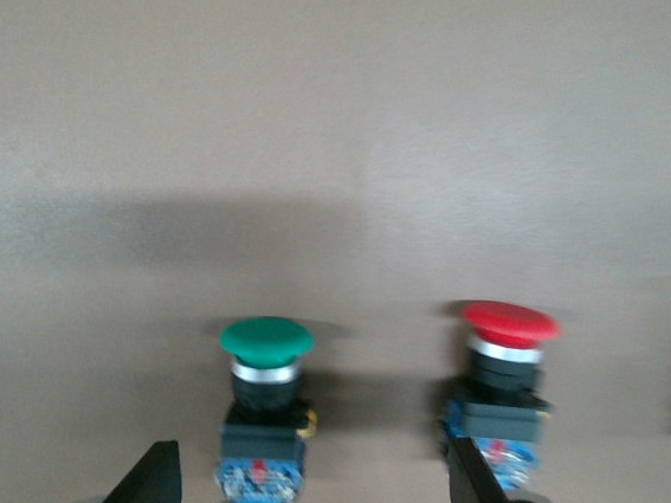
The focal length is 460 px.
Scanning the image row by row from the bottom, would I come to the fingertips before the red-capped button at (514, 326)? Yes.
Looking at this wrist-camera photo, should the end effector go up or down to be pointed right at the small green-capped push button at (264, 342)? Move the hand up.
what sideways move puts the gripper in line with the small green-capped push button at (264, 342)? Close to 21 millimetres to the left.
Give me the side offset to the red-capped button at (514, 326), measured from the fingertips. Estimate: 78 millimetres to the right.
